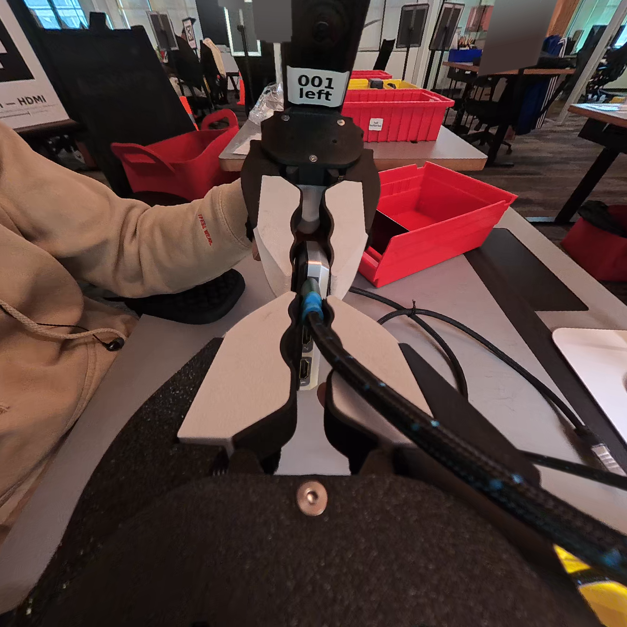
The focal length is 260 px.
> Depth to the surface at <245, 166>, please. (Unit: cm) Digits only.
17.7
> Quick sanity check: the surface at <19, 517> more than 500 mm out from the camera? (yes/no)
No
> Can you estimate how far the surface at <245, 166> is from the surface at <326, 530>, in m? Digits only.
0.196
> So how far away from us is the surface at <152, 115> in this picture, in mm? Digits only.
964
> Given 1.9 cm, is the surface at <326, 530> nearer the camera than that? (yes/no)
No
